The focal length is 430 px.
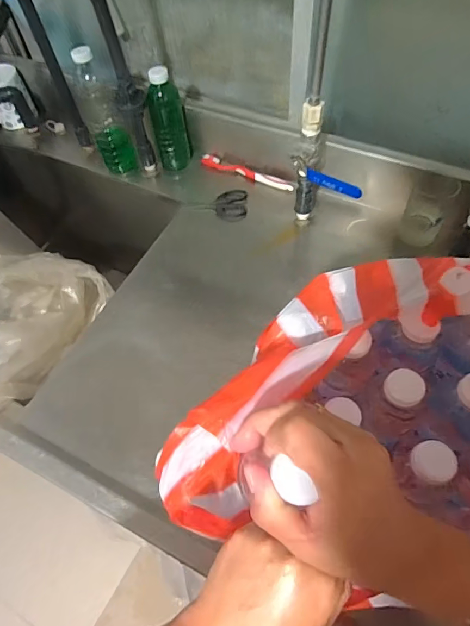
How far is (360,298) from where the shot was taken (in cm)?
40.3

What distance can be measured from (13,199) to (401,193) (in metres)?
0.852

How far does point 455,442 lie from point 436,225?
367 mm

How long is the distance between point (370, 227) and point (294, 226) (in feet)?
0.402

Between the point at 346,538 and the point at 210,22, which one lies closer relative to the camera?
the point at 346,538

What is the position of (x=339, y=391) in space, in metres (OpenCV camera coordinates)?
(0.104, 0.078, 0.430)

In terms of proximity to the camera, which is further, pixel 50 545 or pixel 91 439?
pixel 50 545

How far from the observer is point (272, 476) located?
23.4cm

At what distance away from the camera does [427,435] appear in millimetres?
421

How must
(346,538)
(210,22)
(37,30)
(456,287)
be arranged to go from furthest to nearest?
(210,22)
(37,30)
(456,287)
(346,538)

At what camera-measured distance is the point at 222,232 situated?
2.306 ft

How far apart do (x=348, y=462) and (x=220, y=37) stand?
799 millimetres

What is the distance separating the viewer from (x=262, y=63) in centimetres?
78.2

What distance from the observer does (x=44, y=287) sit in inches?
26.15

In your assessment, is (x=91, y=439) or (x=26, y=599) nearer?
(x=91, y=439)

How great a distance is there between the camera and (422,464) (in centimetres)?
33.0

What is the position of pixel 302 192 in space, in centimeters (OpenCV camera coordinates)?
(10.6, -19.0, 68.2)

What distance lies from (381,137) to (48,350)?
631 mm

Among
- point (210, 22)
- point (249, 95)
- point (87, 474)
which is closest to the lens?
point (87, 474)

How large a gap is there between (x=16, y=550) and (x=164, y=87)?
1.409m

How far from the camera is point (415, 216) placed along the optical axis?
654 millimetres

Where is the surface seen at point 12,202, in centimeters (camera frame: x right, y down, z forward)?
(-52.4, -25.9, 101.6)

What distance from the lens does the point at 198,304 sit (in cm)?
65.3
